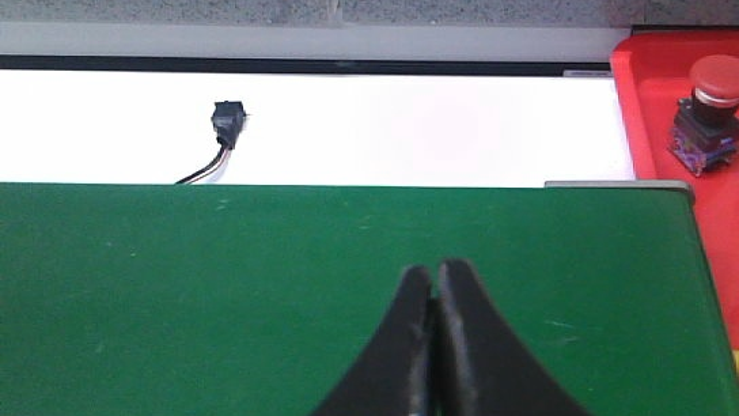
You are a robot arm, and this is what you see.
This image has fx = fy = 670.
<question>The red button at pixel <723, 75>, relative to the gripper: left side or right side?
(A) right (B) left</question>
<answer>A</answer>
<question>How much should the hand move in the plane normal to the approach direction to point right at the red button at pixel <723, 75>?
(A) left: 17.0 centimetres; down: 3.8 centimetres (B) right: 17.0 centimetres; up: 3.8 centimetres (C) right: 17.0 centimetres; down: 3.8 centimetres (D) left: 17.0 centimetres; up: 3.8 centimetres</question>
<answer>C</answer>
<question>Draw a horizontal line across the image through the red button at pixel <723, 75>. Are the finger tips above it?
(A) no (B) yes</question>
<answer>A</answer>
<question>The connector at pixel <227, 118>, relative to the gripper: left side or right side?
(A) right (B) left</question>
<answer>B</answer>
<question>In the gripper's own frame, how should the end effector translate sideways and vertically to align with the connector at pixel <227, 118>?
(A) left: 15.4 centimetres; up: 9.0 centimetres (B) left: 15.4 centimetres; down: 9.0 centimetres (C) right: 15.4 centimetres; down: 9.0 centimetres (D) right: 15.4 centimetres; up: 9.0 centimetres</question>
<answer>B</answer>
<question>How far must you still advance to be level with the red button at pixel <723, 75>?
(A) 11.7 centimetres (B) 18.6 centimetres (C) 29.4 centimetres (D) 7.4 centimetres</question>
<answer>C</answer>
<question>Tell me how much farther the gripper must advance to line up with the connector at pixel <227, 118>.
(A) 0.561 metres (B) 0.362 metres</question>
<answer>B</answer>
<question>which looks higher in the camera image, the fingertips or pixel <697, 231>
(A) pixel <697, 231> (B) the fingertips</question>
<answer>A</answer>
